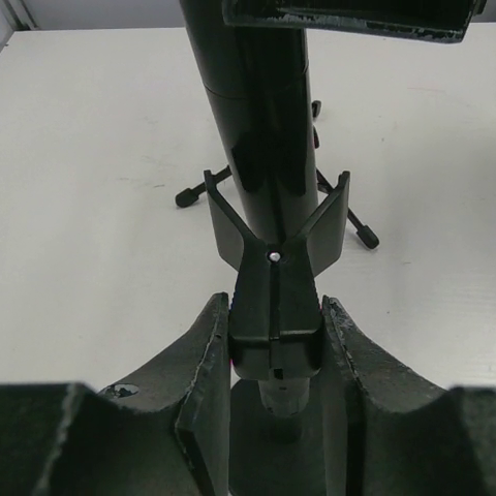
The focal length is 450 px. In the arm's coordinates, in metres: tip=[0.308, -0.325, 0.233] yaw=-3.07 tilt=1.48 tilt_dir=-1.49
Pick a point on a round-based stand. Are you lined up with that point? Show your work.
Round-based stand: at (275, 446)
Going straight down, the gripper lands at: (283, 307)
Offset right in the image ≈ -0.019 m
Offset up in the image ≈ -0.006 m
Image right, in the arm's axes = (cos(yaw), sin(yaw)) = (cos(-3.07), sin(-3.07)) = (-0.997, -0.072)
Image up, in the arm's axes = (-sin(yaw), cos(yaw)) = (0.072, -0.997)
Move = offset right × image right + offset up × image up = -0.019 × (-0.997, -0.072) + (-0.006) × (0.072, -0.997) = (0.019, 0.007) m
New position = tip + move = (0.308, -0.325) + (0.019, 0.007) = (0.327, -0.318) m
Distance to move = √(0.019² + 0.007²) = 0.02025 m
Lined up (within 0.02 m)? 0.02025 ≥ 0.02, so no
